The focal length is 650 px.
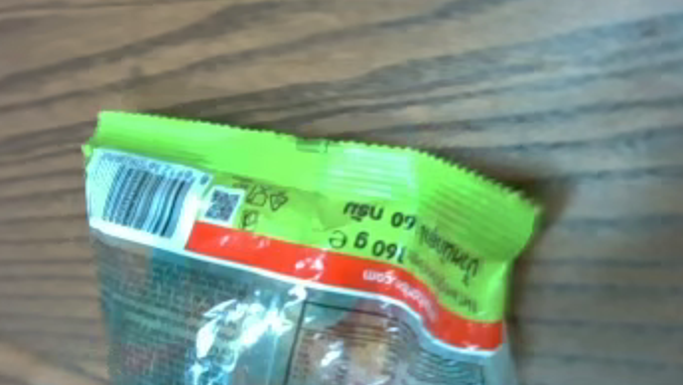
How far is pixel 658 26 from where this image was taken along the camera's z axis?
5.53 inches

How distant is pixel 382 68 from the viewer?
0.565ft

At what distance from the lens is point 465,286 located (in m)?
0.15

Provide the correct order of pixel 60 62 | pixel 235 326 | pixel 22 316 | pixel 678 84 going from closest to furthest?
pixel 678 84 < pixel 235 326 < pixel 60 62 < pixel 22 316

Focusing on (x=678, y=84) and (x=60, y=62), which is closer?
(x=678, y=84)

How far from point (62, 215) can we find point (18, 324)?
0.164ft

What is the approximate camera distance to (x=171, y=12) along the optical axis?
0.663 ft

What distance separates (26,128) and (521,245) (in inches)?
6.95

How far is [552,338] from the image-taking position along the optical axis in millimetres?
157

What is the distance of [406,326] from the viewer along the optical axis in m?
0.15

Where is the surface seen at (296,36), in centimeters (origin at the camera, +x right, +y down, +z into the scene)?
(-1.2, -4.3, 18.3)

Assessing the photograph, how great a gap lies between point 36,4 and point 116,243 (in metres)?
0.10

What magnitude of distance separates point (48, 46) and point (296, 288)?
0.13 m

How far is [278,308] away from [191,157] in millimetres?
50

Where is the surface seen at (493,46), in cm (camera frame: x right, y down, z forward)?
(3.8, -3.6, 15.8)

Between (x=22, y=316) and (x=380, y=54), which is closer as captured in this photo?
(x=380, y=54)

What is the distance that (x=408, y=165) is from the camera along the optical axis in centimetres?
16.2

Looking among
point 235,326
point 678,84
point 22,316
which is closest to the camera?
point 678,84

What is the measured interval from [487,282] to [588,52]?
0.06 meters

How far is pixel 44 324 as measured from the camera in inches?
9.50

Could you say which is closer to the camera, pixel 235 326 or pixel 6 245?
pixel 235 326

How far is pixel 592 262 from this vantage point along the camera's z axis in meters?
0.15

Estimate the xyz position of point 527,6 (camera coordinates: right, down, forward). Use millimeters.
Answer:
(45, -45, 154)
